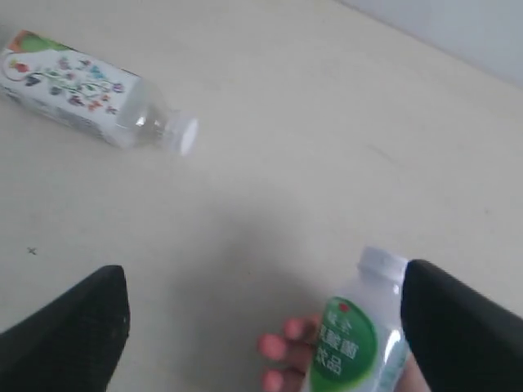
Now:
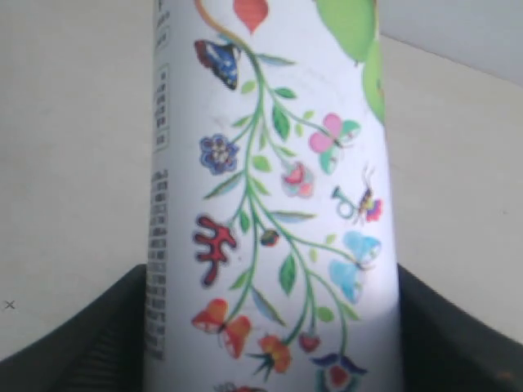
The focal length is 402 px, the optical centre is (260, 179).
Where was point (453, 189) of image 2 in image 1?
[441, 182]
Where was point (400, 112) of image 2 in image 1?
[400, 105]
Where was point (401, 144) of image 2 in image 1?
[398, 136]
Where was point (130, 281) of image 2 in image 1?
on the gripper
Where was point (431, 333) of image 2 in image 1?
on the gripper
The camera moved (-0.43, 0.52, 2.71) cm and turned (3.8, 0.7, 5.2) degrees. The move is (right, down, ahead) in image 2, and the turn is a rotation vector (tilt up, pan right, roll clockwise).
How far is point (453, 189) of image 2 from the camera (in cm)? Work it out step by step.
In image 1: (441, 182)
Lens distortion: small
Without the rotation = (441, 182) rotated by (-3.8, -0.7, -5.2) degrees = (436, 192)
Disparity in x = 436 − 453 = -17 px
Pixels from centre = 436 − 260 = 176 px
Depth = (focal length × move right − pixels from centre × move ahead) ÷ disparity = (402 × (-0.43) − 176 × 2.71) ÷ (-17) = (-172.86 − 476.96) ÷ (-17) = -649.82 ÷ (-17) = 38.2 cm
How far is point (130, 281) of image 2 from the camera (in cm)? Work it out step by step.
In image 1: it moves with the camera, so can't triangulate
Estimated depth ≈ 10.3 cm
